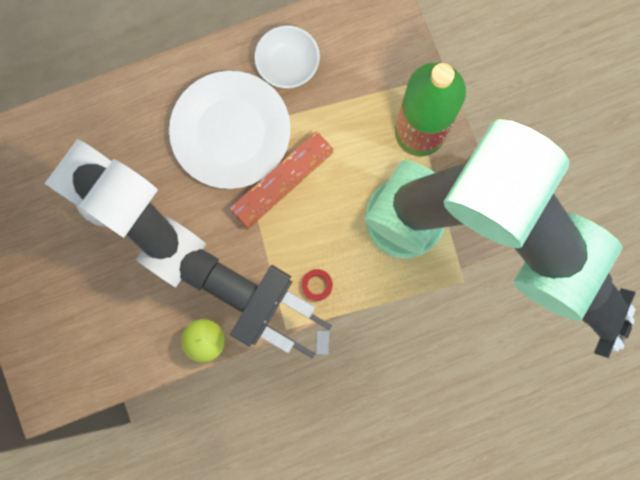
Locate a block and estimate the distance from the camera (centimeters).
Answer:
[322,342], 147.4 centimeters

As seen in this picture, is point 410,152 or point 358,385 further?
point 358,385

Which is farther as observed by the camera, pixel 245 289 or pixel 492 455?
pixel 492 455

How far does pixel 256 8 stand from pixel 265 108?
47.1 centimetres

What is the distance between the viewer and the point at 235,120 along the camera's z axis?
162.8 centimetres

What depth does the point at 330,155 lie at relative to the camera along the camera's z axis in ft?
5.315

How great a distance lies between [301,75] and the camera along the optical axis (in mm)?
1637

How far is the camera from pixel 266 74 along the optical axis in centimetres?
162.7

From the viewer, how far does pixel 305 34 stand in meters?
1.624

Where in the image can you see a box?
[282,180]

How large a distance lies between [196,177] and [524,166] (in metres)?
0.699

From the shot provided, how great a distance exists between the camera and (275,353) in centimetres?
241.7

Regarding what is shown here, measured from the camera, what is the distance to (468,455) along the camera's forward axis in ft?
7.806

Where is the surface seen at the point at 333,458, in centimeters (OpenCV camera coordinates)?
(3.4, 54.8, 237.9)

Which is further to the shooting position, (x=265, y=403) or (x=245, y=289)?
(x=265, y=403)

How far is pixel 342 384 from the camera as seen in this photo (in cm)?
240.6

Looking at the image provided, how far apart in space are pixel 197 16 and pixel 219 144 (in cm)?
43.8

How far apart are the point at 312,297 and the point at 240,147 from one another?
0.940 feet

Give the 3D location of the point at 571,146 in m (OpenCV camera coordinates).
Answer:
(0.661, -0.246, 2.495)
